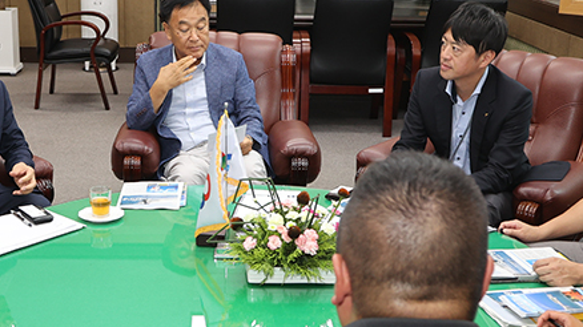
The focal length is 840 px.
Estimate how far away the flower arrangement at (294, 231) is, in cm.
218.0
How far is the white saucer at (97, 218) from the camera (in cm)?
272.7
